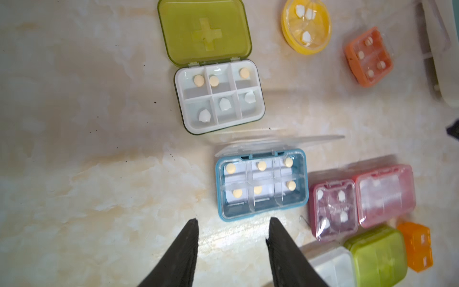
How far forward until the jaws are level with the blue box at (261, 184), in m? 0.090 m in the pointing direction.
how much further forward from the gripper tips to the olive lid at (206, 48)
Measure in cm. 14.8 cm more.
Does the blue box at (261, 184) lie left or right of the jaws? For the blue box at (261, 184), it's right.
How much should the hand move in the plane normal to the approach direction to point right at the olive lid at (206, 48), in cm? You'd move 2.6 cm left and 9.3 cm up.
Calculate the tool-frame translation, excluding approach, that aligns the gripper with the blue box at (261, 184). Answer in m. Go 0.038 m right and 0.046 m down.
